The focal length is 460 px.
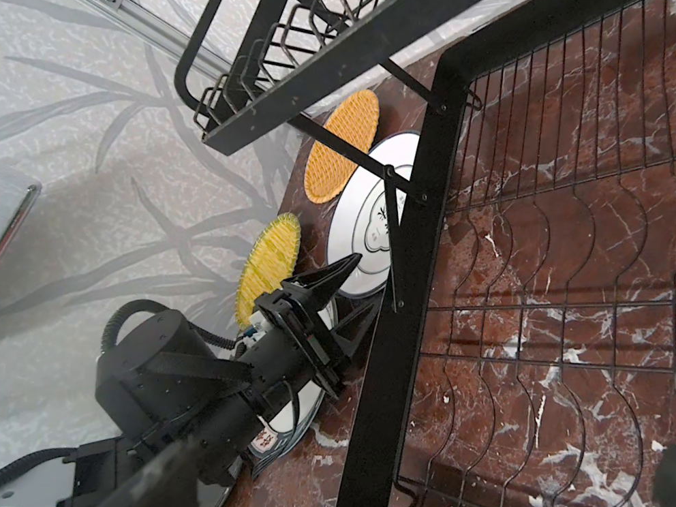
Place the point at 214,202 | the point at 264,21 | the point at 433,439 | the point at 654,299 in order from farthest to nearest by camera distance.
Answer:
the point at 214,202 > the point at 433,439 > the point at 264,21 > the point at 654,299

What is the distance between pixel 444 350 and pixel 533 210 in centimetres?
14.2

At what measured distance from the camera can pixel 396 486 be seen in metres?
0.39

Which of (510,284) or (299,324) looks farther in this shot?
(299,324)

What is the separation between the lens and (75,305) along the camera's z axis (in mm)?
782

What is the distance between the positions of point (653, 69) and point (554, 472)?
29.4 centimetres

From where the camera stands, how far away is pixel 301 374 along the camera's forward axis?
0.43 metres

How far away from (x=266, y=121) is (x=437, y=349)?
10.30 inches

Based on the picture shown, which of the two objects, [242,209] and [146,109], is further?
[242,209]

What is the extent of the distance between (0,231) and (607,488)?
0.71 meters

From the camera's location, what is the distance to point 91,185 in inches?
31.26

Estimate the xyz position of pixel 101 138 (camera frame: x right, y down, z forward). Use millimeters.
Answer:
(-367, -176, 801)

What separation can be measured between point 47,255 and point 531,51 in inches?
28.47

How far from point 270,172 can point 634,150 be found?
72.9 cm

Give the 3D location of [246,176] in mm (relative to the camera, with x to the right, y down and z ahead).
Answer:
(-167, -141, 918)

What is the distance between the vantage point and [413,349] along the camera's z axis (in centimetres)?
40.4

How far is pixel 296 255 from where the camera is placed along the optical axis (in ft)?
2.25

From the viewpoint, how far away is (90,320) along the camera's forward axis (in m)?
0.79

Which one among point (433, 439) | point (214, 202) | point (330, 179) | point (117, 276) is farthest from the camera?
point (214, 202)

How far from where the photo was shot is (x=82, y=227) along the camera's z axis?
78.9 cm

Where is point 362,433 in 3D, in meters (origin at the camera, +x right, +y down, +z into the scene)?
(0.022, 0.128, 0.375)

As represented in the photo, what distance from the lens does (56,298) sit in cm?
77.0

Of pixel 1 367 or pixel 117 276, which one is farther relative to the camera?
pixel 117 276
